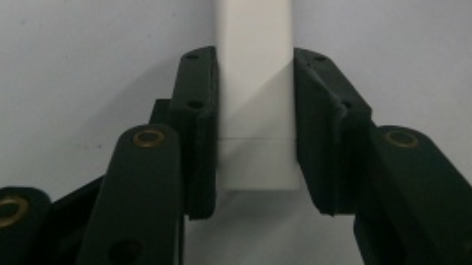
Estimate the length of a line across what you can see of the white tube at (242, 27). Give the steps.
Real size ≈ 1.7 cm
Endpoints: (215, 29), (289, 26)
Size in the image = √((289 − 215)² + (29 − 26)²) = 74 px
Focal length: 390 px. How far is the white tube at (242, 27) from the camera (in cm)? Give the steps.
Distance = focal length × real size / size in the image = 390 × 1.7 / 74 = 9.0 cm
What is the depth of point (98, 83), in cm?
11.3
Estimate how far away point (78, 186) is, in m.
0.106
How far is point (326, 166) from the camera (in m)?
0.076
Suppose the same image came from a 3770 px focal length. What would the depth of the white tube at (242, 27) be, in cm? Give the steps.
Distance = focal length × real size / size in the image = 3770 × 1.7 / 74 = 86.6 cm
